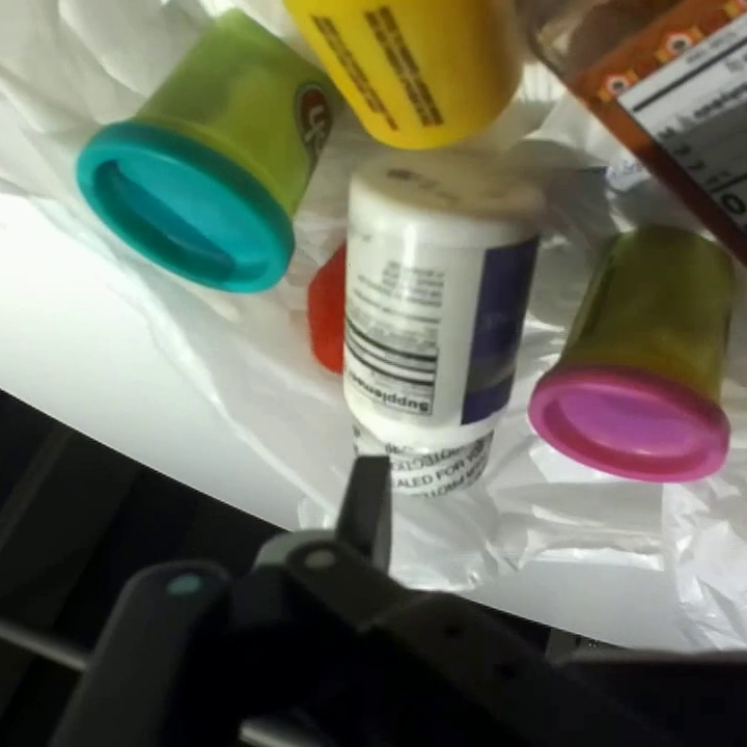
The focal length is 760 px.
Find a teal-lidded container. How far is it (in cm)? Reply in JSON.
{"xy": [195, 172], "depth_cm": 16.2}
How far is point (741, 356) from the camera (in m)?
0.20
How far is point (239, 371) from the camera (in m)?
0.22
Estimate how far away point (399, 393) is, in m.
0.18
